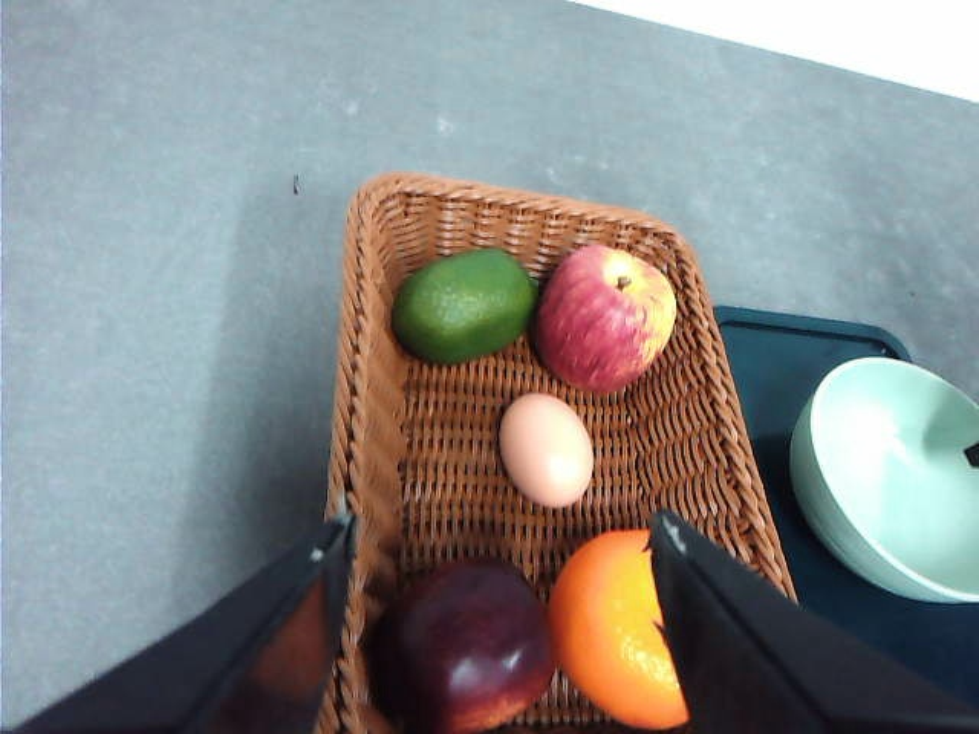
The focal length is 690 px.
The span of the red apple at (606, 314) from edge to edge is 6.8 cm.
The span of the egg from edge to edge is 4.3 cm.
As far as I can tell, the egg is 32.7 cm from the camera.
From the camera's viewpoint, the farther of the basket and the orange is the basket.
Seen from the camera, the red apple at (606, 314) lies at a depth of 34.0 cm.
